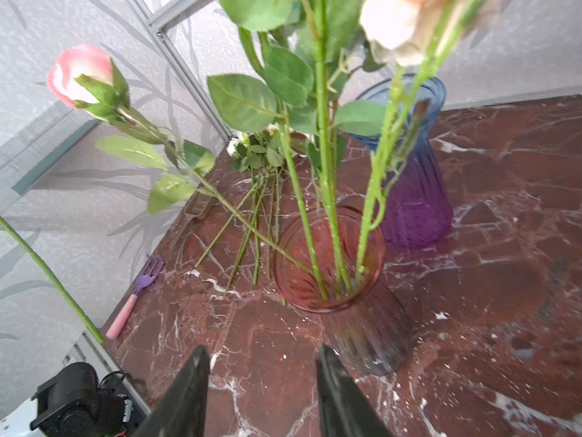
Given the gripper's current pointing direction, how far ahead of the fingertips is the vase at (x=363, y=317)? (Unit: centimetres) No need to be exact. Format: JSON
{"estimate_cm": 11}
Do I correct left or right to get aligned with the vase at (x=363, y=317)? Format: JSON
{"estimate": "right"}
